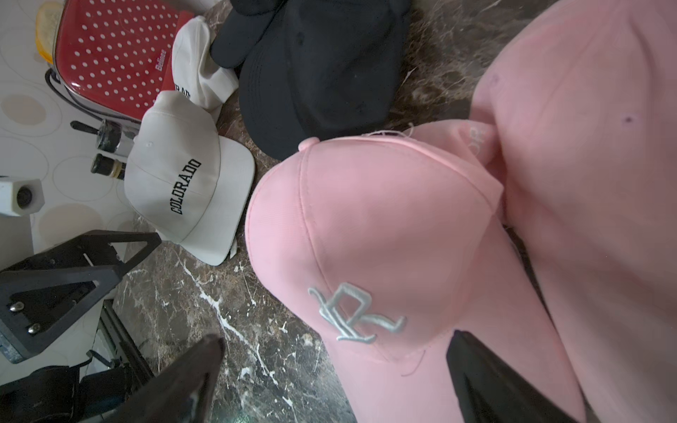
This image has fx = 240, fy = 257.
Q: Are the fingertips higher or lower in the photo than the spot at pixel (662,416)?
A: higher
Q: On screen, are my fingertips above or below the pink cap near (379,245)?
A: below
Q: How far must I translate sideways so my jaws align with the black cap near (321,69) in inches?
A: 0.5 to the left
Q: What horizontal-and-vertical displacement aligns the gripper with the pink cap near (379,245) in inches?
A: 0.7 to the right; 1.0 up
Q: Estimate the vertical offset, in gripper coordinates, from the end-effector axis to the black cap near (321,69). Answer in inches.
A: 3.8 up
